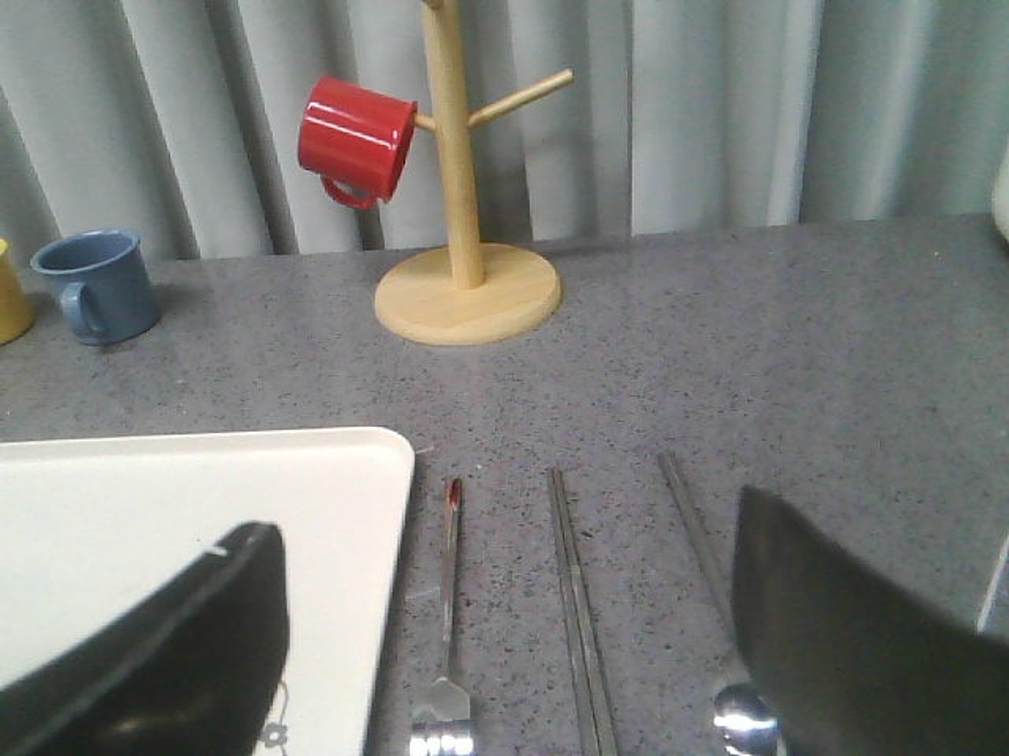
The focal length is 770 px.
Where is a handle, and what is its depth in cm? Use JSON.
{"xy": [74, 300], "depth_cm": 55.5}
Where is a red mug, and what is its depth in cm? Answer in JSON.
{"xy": [355, 134], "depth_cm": 51.4}
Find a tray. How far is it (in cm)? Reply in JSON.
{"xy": [103, 515], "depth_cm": 43.0}
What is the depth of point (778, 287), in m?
0.595
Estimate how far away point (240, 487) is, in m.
0.445
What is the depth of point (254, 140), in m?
0.680
